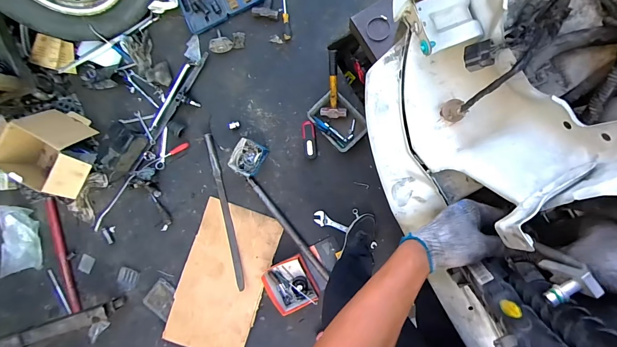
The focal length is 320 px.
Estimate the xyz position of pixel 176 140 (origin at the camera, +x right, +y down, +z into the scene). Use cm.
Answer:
(-61.4, -15.7, 151.1)

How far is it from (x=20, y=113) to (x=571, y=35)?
202.1 cm

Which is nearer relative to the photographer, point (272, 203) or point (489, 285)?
point (489, 285)

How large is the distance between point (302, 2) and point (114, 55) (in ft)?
3.04

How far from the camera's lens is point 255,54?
1.50 m

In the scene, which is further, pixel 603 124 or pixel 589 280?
pixel 603 124

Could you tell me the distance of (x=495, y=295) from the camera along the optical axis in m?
0.39

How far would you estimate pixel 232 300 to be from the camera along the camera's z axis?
155.0 centimetres

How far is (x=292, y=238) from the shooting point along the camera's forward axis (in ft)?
4.88

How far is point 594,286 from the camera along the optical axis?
12.05 inches

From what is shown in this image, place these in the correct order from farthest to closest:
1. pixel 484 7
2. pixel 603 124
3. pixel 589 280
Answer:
pixel 484 7 > pixel 603 124 > pixel 589 280

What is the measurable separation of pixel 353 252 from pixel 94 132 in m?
1.30

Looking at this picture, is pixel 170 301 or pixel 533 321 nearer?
pixel 533 321

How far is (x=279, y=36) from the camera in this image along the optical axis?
58.37 inches

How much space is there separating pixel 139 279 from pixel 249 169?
82.3 cm

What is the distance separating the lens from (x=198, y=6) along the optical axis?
151.7 centimetres

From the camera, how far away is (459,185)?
21.84 inches

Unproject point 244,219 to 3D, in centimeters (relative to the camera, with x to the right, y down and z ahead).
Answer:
(-30.2, 21.9, 152.9)

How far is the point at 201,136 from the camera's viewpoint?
1.54m

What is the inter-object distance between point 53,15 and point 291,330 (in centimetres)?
174.6

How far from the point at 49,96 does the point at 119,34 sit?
45.8 centimetres

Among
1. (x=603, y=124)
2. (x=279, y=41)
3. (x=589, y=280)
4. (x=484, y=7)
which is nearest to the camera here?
(x=589, y=280)

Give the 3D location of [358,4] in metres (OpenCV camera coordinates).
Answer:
(0.228, -0.771, 1.429)
